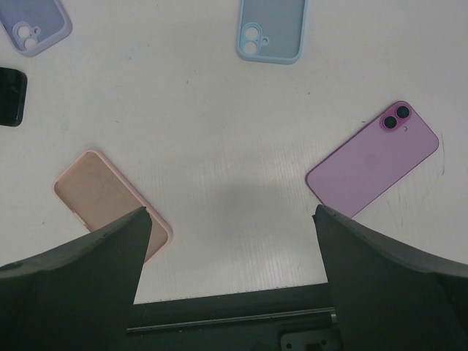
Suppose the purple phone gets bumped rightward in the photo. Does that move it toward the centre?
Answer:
no
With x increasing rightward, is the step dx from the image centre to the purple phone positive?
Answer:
yes
